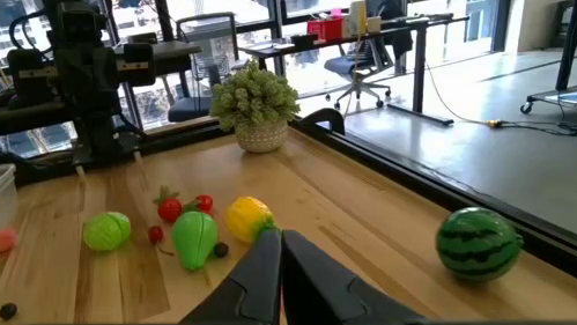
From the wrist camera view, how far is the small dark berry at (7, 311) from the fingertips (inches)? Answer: 14.6 in
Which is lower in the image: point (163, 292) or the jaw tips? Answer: point (163, 292)
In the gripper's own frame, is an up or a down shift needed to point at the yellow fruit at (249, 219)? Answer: down
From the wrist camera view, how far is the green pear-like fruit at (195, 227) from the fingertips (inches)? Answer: 11.6 in
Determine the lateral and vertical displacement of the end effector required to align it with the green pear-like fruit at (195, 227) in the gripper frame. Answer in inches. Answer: 2.5 in left, 5.0 in down
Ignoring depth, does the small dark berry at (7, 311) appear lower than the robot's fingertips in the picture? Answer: yes
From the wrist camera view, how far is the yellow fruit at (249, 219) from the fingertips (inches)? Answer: 11.9 in
